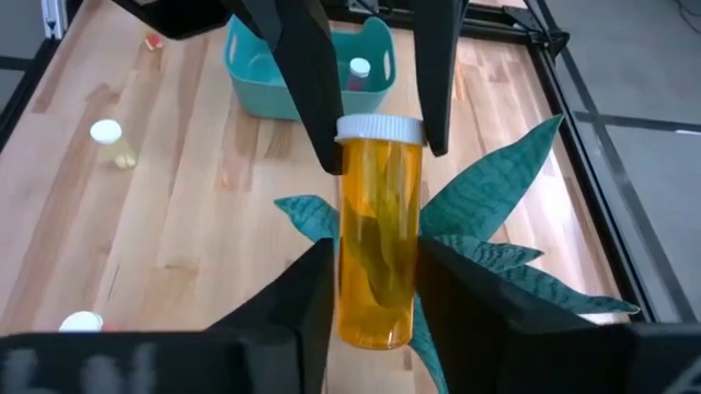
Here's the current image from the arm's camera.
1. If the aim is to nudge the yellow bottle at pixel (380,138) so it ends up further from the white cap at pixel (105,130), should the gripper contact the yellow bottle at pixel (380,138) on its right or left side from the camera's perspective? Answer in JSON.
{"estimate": "left"}
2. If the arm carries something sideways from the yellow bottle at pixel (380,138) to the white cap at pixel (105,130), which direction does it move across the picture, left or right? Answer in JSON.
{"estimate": "left"}
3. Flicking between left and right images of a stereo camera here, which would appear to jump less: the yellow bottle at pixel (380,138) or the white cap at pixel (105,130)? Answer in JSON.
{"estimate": "the white cap"}
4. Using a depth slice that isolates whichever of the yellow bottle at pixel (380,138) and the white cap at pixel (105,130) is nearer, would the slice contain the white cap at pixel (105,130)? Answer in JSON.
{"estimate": "no"}
